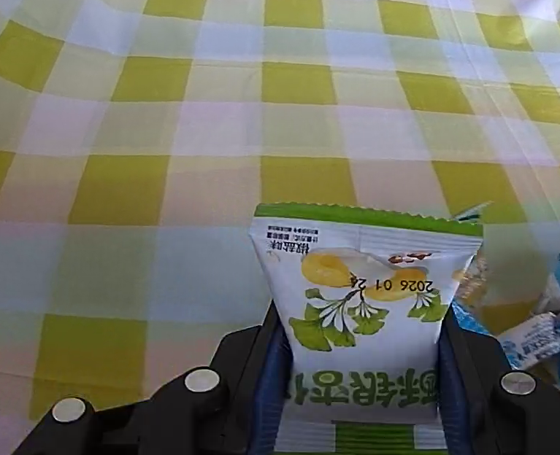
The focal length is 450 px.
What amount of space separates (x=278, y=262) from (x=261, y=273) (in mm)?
135

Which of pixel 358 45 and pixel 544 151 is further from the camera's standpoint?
pixel 358 45

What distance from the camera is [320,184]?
0.883ft

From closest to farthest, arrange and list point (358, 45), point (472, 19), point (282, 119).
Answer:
point (282, 119) → point (358, 45) → point (472, 19)

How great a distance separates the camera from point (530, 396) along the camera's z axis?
6.8 centimetres

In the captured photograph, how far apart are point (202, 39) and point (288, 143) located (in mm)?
143

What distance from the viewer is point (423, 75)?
35.6 centimetres

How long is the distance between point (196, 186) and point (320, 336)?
0.181 metres

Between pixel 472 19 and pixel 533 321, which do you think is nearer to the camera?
pixel 533 321

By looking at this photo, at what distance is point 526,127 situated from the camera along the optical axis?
323mm

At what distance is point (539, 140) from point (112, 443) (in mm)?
359

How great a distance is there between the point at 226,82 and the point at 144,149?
0.292 feet

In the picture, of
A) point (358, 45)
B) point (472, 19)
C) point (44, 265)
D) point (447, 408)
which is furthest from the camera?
point (472, 19)

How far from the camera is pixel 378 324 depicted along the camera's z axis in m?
0.095

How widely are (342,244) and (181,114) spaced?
238 mm

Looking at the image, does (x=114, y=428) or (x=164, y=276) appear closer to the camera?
(x=114, y=428)

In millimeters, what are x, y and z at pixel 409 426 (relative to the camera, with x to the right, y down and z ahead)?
(29, 49, 98)

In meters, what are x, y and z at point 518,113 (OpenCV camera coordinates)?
(0.201, -0.096, 0.335)

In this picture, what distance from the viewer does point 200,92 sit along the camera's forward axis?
317 millimetres

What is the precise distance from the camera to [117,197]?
9.99 inches

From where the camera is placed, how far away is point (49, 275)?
8.60 inches

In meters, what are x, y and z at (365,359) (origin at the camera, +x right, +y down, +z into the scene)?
(0.018, 0.030, 0.097)

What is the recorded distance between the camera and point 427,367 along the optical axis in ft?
0.315
